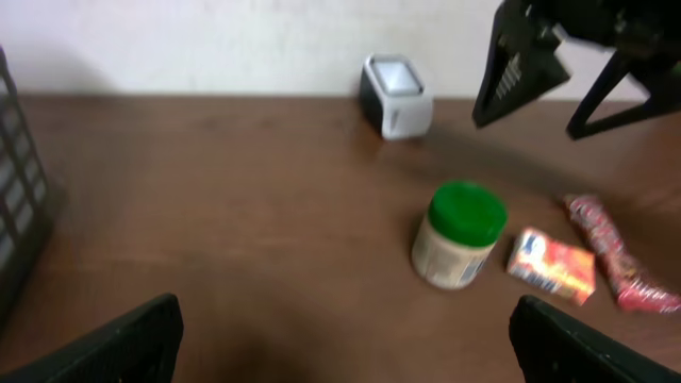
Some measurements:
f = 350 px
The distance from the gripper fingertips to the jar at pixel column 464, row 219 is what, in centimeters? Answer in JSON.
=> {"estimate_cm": 21.8}
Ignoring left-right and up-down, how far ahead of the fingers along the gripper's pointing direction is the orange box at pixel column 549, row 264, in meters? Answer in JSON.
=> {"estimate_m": 0.201}
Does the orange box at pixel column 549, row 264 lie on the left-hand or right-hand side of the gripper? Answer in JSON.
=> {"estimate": "right"}
